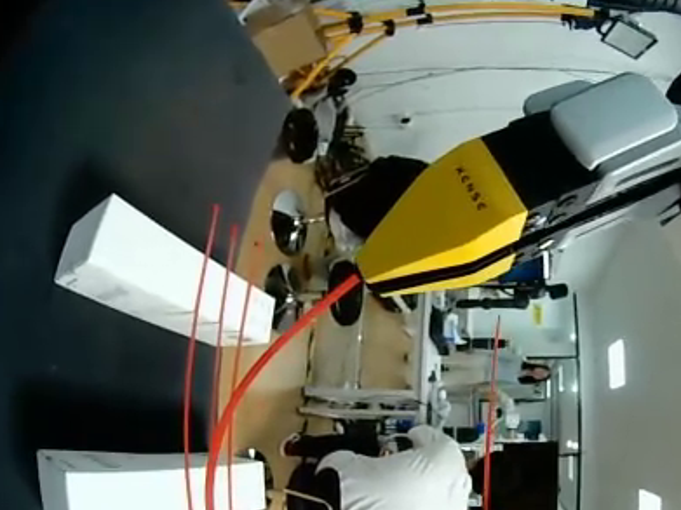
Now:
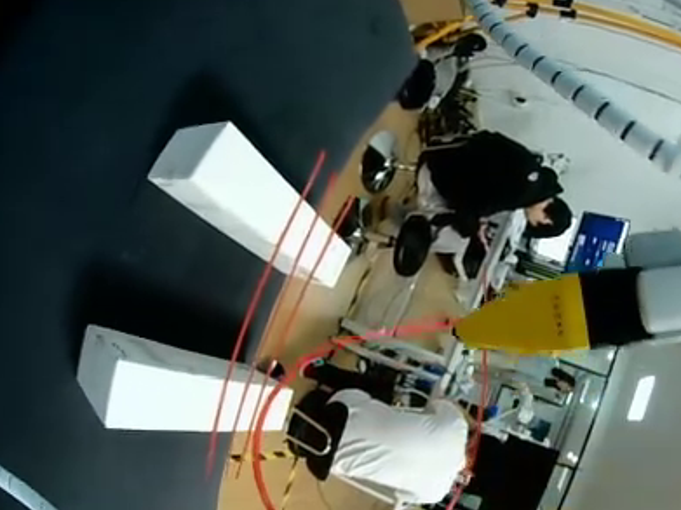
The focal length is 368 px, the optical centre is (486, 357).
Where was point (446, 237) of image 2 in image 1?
hidden
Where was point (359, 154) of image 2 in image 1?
[264, 216]
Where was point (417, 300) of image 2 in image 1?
[369, 347]
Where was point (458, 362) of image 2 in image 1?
[429, 391]
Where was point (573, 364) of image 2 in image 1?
[541, 356]
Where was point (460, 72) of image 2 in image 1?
[340, 112]
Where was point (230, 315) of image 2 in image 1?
[173, 404]
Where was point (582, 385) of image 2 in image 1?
[556, 373]
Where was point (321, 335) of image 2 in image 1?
[288, 409]
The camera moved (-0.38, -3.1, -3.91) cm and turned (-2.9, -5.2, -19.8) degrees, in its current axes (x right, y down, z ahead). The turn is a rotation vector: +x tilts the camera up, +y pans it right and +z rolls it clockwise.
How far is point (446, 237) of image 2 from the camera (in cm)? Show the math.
Same point in image 1: hidden, so can't triangulate
Depth ≈ 179.4 cm
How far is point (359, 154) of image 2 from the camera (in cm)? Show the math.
Same point in image 1: (264, 216)
Lens distortion: too large to triangulate
Depth ≈ 159.9 cm
